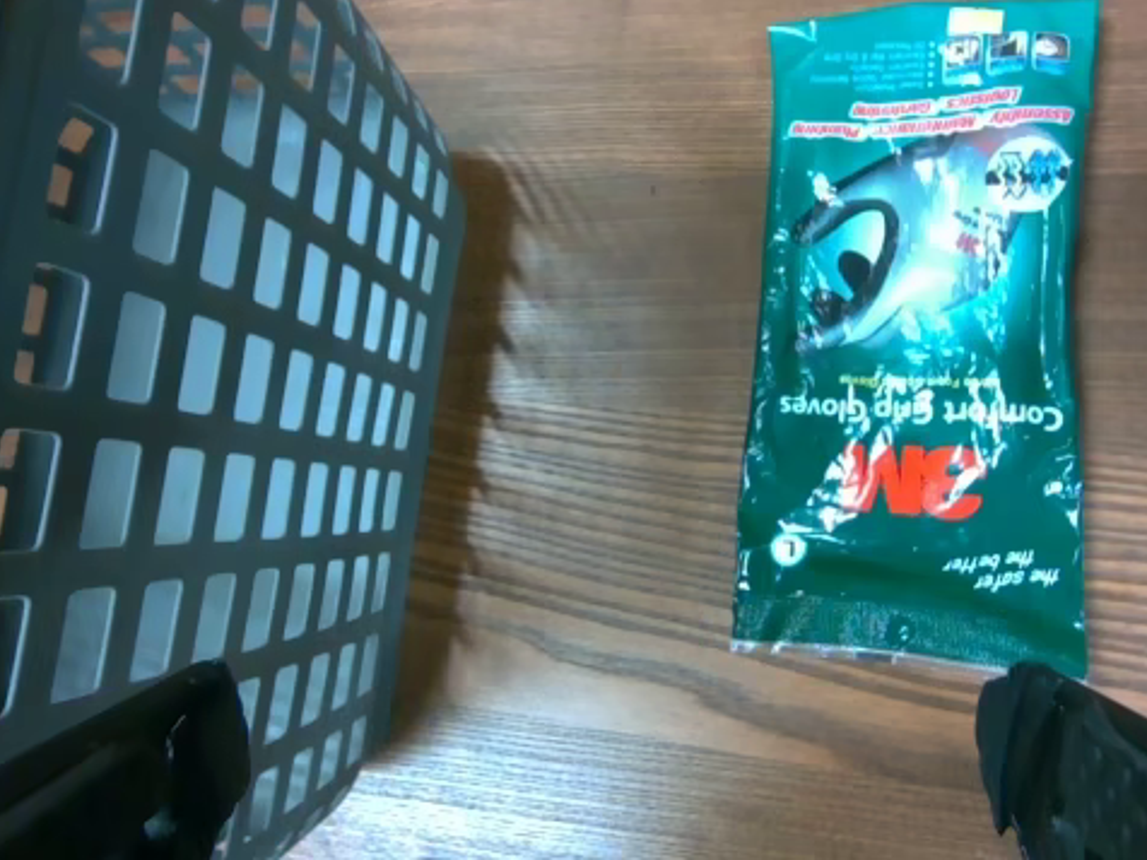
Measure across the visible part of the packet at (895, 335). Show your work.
Physical size: about 12.6 cm
Edges: (759, 333), (1068, 338)
Apparent size = sqrt((1068 - 759)^2 + (338 - 333)^2) = 309 px
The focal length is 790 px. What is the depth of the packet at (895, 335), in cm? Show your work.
Depth = focal length * physical size / apparent size = 790 * 12.6 / 309 = 32.2 cm
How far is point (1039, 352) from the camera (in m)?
0.320
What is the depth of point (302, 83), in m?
0.250
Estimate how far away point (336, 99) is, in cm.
27.0
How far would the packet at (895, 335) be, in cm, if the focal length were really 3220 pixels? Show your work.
Depth = focal length * physical size / apparent size = 3220 * 12.6 / 309 = 131.3 cm
